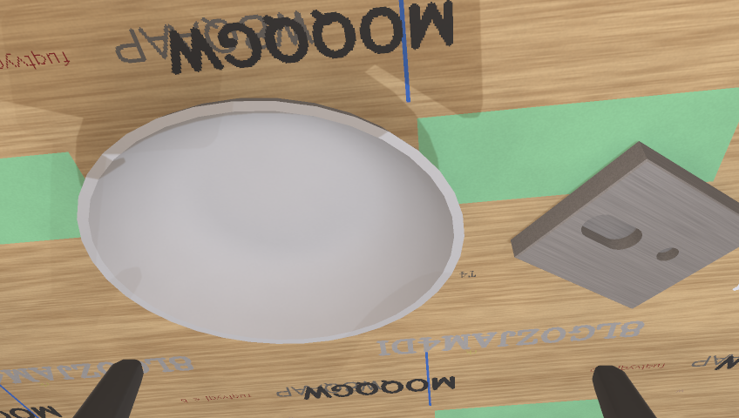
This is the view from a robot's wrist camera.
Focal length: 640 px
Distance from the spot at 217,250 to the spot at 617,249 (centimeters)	14
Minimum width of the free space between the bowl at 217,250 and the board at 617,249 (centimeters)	3
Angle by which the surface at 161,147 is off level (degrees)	41
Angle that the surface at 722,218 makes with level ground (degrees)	0
